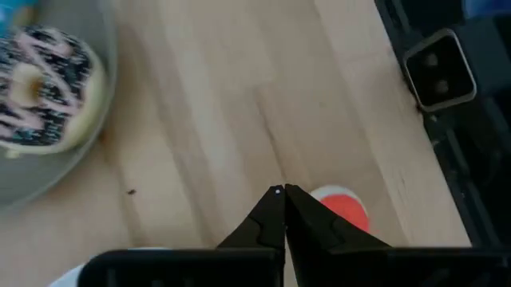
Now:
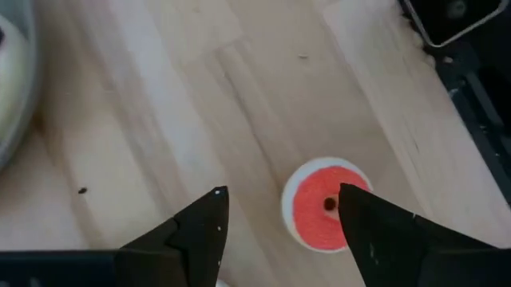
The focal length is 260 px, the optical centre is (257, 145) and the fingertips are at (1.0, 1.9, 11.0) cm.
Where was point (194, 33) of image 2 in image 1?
[236, 72]
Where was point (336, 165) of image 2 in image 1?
[343, 194]
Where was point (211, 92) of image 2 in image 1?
[245, 122]
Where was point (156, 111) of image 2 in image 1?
[198, 132]
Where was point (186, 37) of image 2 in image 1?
[229, 75]
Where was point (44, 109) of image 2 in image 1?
[108, 126]
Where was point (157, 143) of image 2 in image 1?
[197, 158]
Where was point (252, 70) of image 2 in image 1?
[280, 107]
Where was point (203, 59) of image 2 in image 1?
[241, 94]
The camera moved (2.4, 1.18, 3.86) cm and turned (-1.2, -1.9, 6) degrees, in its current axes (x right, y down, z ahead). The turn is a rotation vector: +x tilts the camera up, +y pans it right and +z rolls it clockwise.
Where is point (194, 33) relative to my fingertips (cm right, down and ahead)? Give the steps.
In image 1: (236, 72)
Lens distortion: small
With the camera's turn undone = (236, 72) rotated by (1.2, 1.9, -6) degrees = (237, 68)
Shift in x = 237 − 194 = 43 px
Pixels from centre = 237 − 257 = -20 px
Depth = (focal length × move right − pixels from centre × move ahead) / shift = (260 × 2.4 − (-20) × 3.86) / 43 = (624 − (-77.2)) / 43 = 701.2 / 43 = 16.3 cm
Right of the camera ≈ -4.0 cm
Down from the camera ≈ -7.2 cm
Offset = (right, down, depth) − fingertips = (-4.0, -7.2, 16.3) − (1.0, 1.9, 11.0) = (-5.0, -9.1, 5.3) cm
If I closed now, would that point be between the fingertips? no
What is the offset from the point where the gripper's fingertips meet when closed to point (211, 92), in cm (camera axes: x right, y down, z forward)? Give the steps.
In image 1: (245, 122)
Lens distortion: small
With the camera's turn undone = (245, 122) rotated by (1.2, 1.9, -6) degrees = (251, 117)
Shift in x = 251 − 211 = 40 px
Pixels from centre = 251 − 257 = -6 px
Depth = (focal length × move right − pixels from centre × move ahead) / shift = (260 × 2.4 − (-6) × 3.86) / 40 = (624 − (-23.16)) / 40 = 647.16 / 40 = 16.2 cm
Right of the camera = (x − centre x) × depth / focal length = (211 − 257) × 16.2 / 260 = -2.9 cm
Down from the camera = (y − centre y) × depth / focal length = (92 − 145) × 16.2 / 260 = -3.3 cm
Offset = (right, down, depth) − fingertips = (-2.9, -3.3, 16.2) − (1.0, 1.9, 11.0) = (-3.9, -5.2, 5.2) cm
If I closed now, would that point be between the fingertips? no
